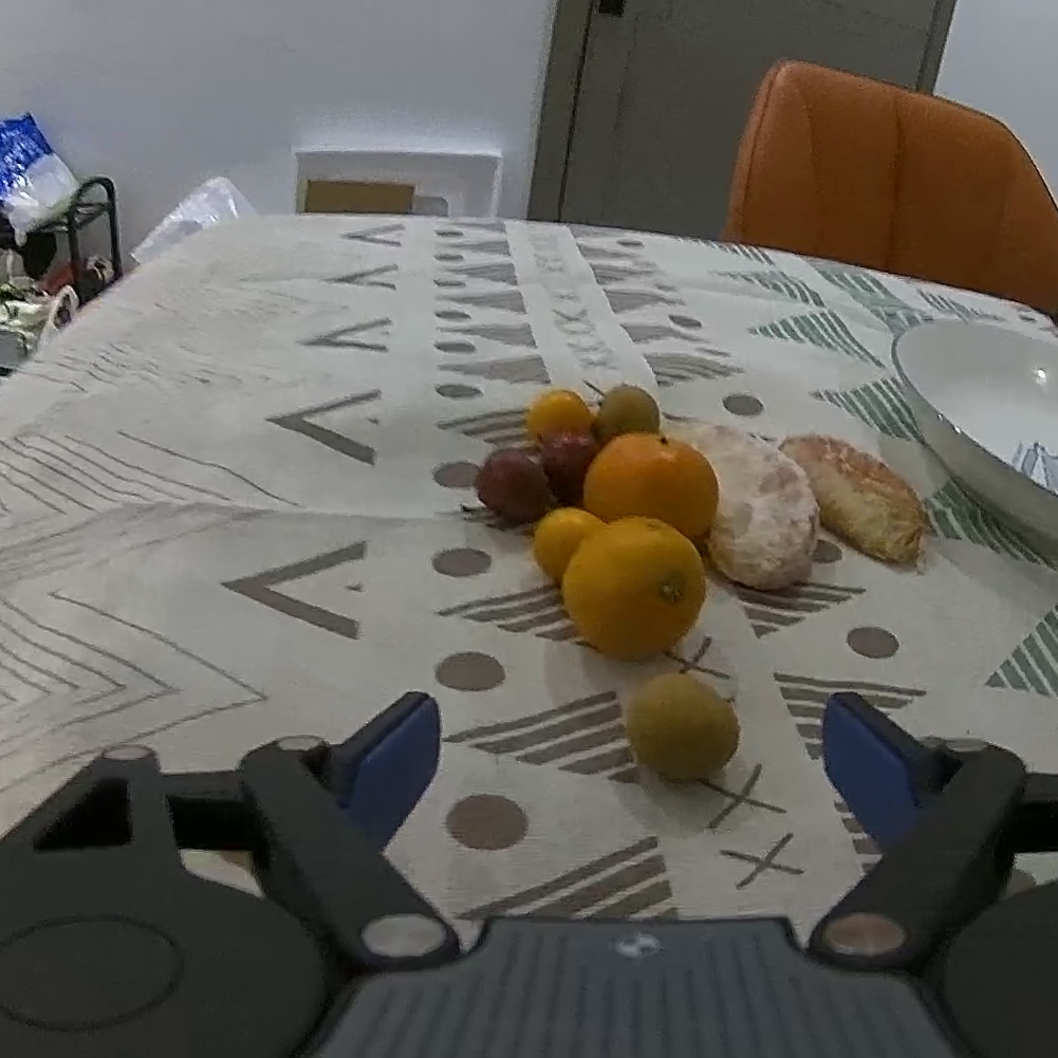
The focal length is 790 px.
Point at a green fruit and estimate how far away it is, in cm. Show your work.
Location: (681, 730)
Opposite edges: (637, 690), (721, 767)
Size in pixels = √((721 − 637)² + (767 − 690)²) = 114 px
Real size ≈ 2.8 cm
Distance = focal length × real size ÷ size in pixels = 790 × 2.8 ÷ 114 = 19.4 cm
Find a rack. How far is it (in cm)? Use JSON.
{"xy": [93, 201], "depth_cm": 135.8}
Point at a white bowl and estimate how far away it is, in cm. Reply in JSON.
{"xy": [1056, 440], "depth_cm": 38.4}
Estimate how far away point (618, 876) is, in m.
0.16
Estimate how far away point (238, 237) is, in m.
0.45
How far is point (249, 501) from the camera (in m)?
0.24
